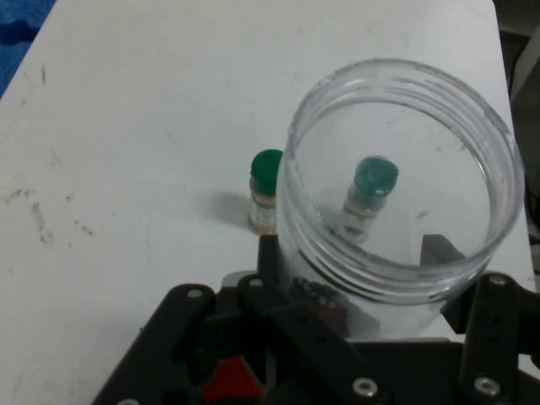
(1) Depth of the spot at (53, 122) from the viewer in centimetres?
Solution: 57.8 cm
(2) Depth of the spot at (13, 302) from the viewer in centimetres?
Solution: 46.8 cm
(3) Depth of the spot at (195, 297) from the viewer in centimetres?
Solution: 14.0 cm
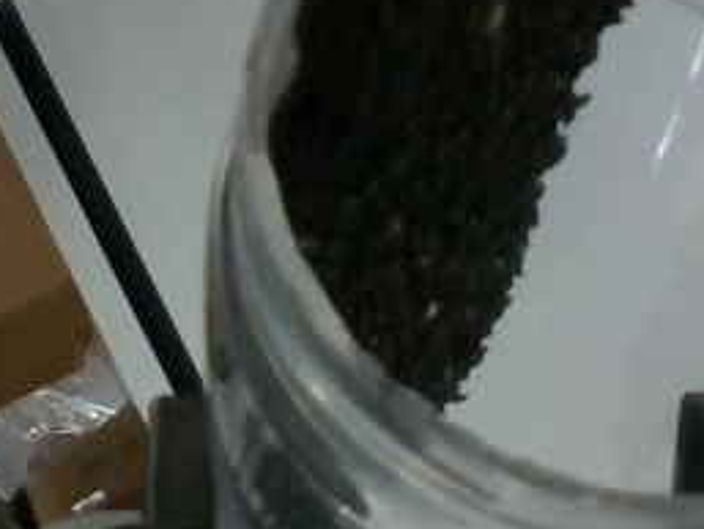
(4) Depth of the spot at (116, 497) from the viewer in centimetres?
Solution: 184.3 cm
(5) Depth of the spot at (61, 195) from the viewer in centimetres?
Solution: 111.7 cm
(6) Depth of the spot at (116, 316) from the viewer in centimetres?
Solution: 113.4 cm
